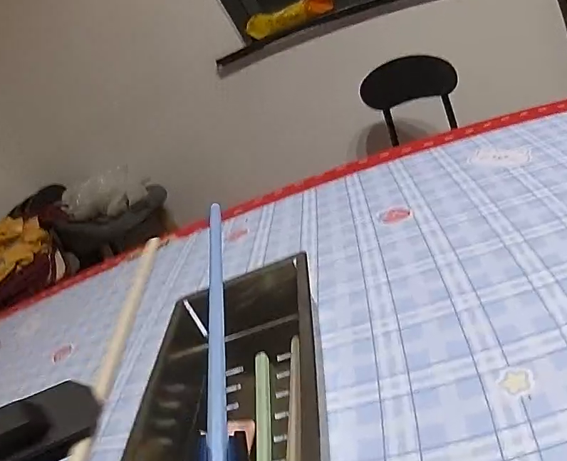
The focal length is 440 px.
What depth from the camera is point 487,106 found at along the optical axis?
3.843 ft

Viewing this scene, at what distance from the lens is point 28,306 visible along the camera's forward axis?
0.614m

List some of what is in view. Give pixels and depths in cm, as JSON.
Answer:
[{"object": "beige chopstick", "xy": [125, 320], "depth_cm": 40.3}, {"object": "black chair", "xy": [409, 81], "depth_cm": 98.1}, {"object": "box", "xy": [174, 355], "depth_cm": 24.6}, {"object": "blue checked cloth", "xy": [538, 355], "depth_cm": 18.3}]

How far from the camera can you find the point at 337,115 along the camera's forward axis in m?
1.222

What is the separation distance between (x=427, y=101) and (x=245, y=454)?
119.1 cm

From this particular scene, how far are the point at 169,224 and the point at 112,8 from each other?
27.03 inches

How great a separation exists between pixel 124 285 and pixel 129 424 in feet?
0.855

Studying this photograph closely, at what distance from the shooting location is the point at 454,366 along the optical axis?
0.660 ft

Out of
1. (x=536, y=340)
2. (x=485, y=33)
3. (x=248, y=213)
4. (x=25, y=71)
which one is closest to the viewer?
(x=536, y=340)

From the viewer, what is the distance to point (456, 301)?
0.244 m

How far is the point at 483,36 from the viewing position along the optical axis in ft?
3.564

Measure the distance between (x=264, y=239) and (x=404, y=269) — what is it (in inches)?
6.92

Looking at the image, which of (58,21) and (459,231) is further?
(58,21)

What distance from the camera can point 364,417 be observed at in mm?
195

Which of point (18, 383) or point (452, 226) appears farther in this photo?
point (18, 383)

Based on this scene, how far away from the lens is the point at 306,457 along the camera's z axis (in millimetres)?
142

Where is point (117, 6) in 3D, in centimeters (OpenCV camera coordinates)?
(-44.3, -68.6, 110.8)

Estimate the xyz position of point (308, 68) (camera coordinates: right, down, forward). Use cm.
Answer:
(8.0, -45.5, 117.2)
